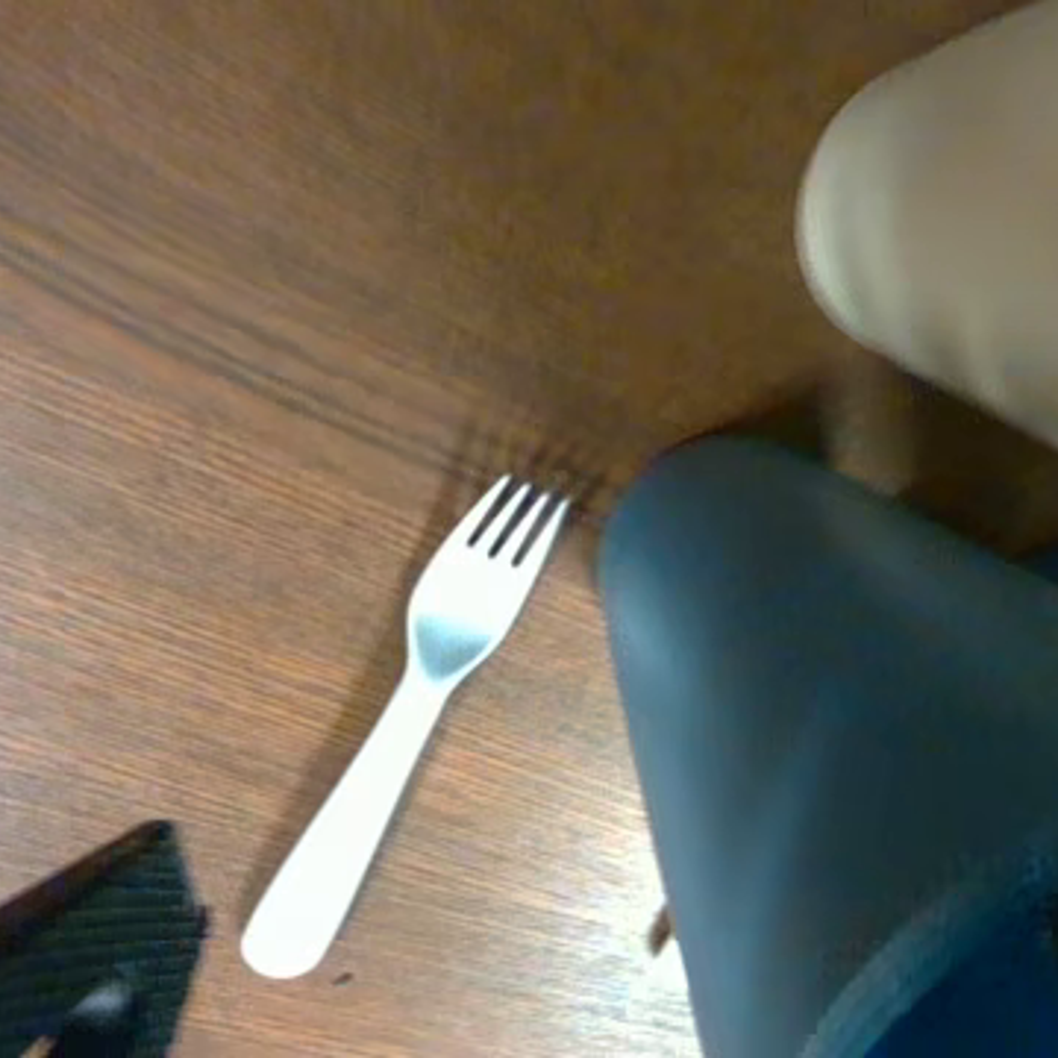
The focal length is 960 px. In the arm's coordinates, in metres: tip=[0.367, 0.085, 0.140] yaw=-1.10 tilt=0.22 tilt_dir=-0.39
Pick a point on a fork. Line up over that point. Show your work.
Fork: at (489, 559)
Where the gripper would land: (525, 483)
Error right in the image ≈ -0.010 m
Error up in the image ≈ -0.019 m
Image right, in the arm's axes = (cos(yaw), sin(yaw)) = (cos(-1.10), sin(-1.10)) = (0.454, -0.891)
Image up, in the arm's axes = (-sin(yaw), cos(yaw)) = (0.891, 0.454)
Move = error right · image right + error up · image up = -0.010 · (0.454, -0.891) + (-0.019) · (0.891, 0.454) = (-0.021, 0.000) m
Goal = tip + move = (0.367, 0.085) + (-0.021, 0.000) = (0.346, 0.085) m
Distance to move = √((-0.021)² + 0.000²) = 0.021 m
Lined up already (within 0.02 m)? 0.021 ≥ 0.02, so no
